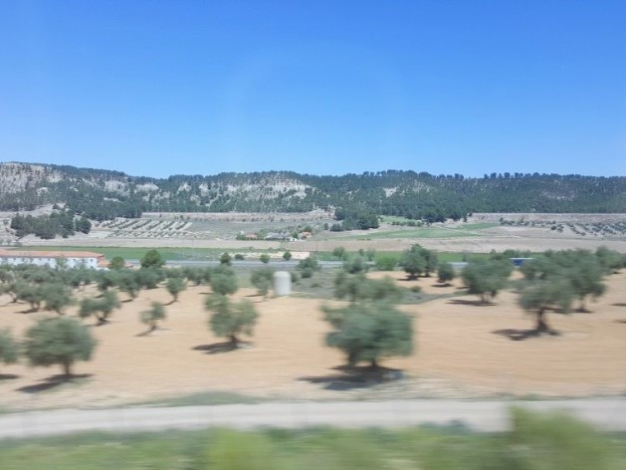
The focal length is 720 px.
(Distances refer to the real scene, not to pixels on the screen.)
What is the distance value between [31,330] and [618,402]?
21450 millimetres

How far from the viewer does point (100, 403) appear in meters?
20.9

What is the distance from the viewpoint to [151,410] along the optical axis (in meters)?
17.4

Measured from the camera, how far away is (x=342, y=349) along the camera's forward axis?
25456mm

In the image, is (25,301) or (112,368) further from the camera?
(25,301)

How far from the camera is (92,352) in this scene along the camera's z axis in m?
28.1

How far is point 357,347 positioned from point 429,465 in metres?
17.1

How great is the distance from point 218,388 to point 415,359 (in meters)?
9.04

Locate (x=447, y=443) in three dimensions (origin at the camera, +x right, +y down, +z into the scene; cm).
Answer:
(182, 283, 974)

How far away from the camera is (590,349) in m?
30.5

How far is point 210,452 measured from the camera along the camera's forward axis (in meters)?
7.83

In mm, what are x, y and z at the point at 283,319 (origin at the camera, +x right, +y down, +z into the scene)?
(-1886, 5325, 45626)

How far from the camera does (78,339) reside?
27.5 metres

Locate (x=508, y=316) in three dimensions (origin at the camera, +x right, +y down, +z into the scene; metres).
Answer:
(11.71, 4.87, 43.08)

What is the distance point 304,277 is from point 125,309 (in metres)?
19.6

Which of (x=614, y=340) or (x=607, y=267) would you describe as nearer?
(x=614, y=340)

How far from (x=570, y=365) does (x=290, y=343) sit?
1409 centimetres

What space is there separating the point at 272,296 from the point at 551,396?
40.6m

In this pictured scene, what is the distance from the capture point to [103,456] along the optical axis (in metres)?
10.6

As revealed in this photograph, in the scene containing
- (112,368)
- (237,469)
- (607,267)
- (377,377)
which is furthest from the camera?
(607,267)

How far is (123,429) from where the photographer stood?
1429cm

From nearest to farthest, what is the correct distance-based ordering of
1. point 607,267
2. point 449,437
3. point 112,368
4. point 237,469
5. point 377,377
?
point 237,469
point 449,437
point 377,377
point 112,368
point 607,267

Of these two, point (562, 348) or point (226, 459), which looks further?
point (562, 348)
